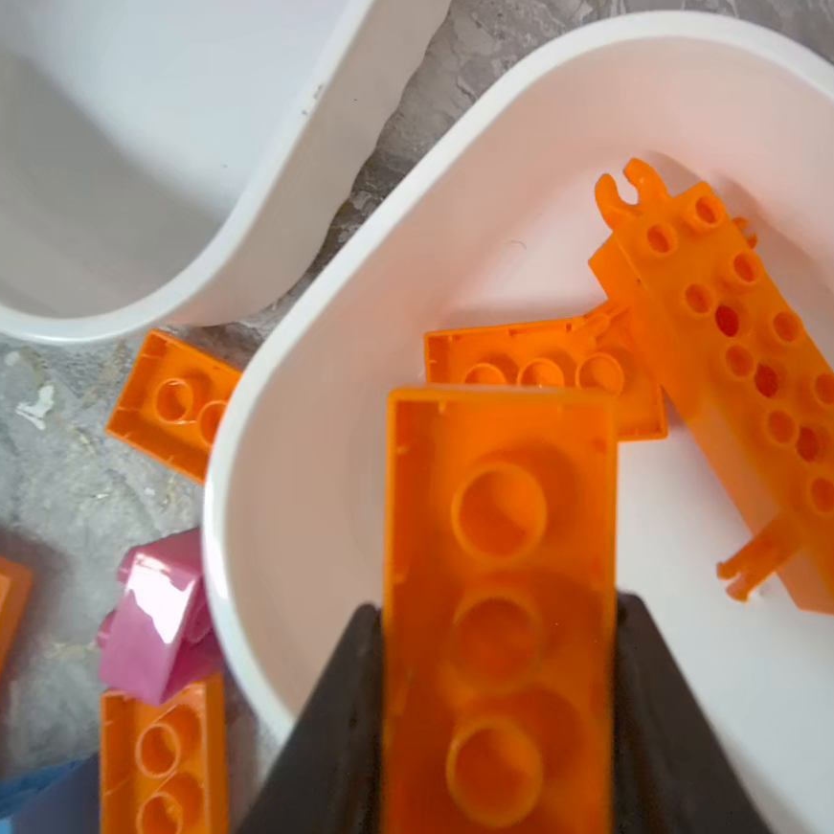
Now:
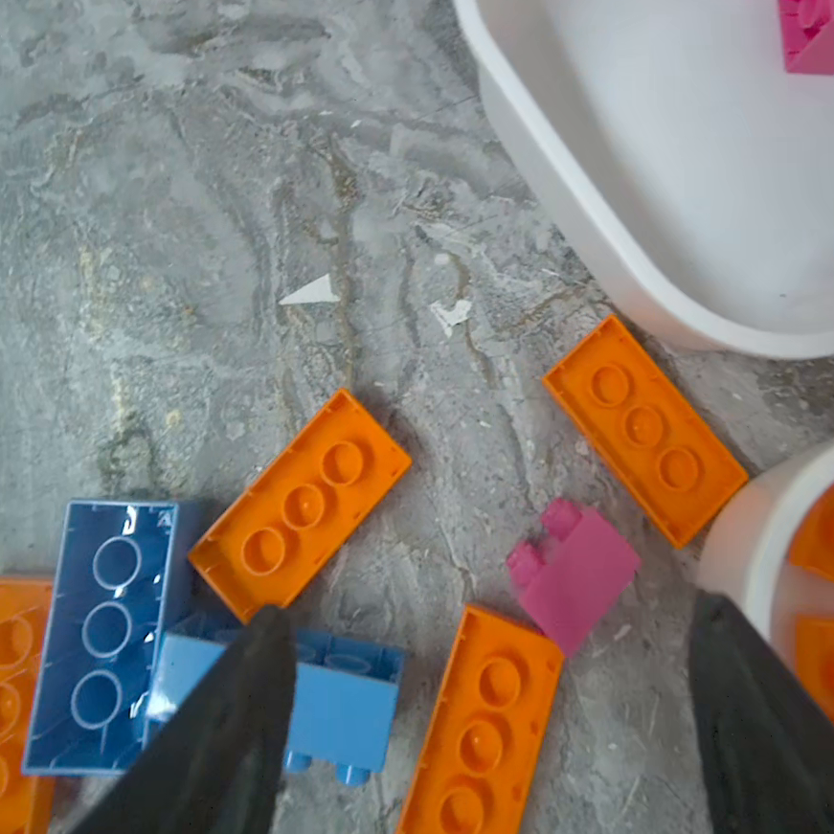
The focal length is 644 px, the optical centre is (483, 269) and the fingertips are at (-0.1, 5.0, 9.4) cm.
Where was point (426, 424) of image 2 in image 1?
[49, 526]
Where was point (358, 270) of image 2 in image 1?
out of view
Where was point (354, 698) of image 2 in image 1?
out of view
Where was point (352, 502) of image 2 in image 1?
out of view
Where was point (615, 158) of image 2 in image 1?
[122, 159]
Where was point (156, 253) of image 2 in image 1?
out of view
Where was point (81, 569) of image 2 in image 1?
out of view
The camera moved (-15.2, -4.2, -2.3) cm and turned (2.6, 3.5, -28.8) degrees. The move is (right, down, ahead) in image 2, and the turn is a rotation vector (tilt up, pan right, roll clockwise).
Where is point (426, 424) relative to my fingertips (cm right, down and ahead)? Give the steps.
Same point in image 1: (49, 526)
Lens distortion: small
Corrected for the turn = (49, 526) rotated by (-2.6, -3.5, 28.8) degrees = (-99, 305)
Shift in x = -99 - 426 = -525 px
Pixels from centre = -99 - 483 = -582 px
Depth = (focal length × move right - pixels from centre × move ahead) / shift = (644 × (-15.2) - (-582) × (-2.3)) / (-525) = (-9788.8 - 1338.6) / (-525) = -11127.4 / (-525) = 21.2 cm
Right of the camera ≈ -1.8 cm
Down from the camera ≈ 4.8 cm
From the fingertips = (right, down, depth) - fingertips = (-1.8, 4.8, 21.2) - (-0.1, 5.0, 9.4) = (-1.7, -0.2, 11.8) cm
Would closing now pinch that exact spot? no
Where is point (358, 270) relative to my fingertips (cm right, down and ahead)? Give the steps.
Same point in image 1: out of view, so can't triangulate
Depth by eye ≈ 22.5 cm
Right of the camera = (x - centre x) × depth / focal length = (358 - 483) × 22.5 / 644 = -4.4 cm
Down from the camera = (y - centre y) × depth / focal length = (270 - 269) × 22.5 / 644 = 0.0 cm
From the fingertips = (right, down, depth) - fingertips = (-4.4, 0.0, 22.5) - (-0.1, 5.0, 9.4) = (-4.3, -5.0, 13.1) cm
Would closing now pinch that exact spot? no
